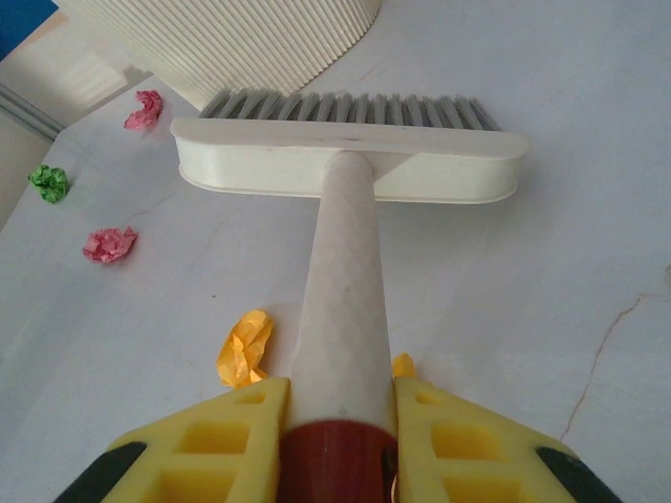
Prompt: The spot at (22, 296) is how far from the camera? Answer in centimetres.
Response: 49.3

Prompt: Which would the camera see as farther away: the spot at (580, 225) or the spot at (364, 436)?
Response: spot at (580, 225)

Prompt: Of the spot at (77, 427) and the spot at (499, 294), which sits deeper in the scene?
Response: spot at (77, 427)

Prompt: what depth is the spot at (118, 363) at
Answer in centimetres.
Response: 31.9

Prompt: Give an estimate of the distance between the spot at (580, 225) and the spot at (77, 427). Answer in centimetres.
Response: 36.1

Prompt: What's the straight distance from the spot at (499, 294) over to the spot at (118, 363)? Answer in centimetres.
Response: 28.4

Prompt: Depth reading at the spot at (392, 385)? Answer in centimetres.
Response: 8.7

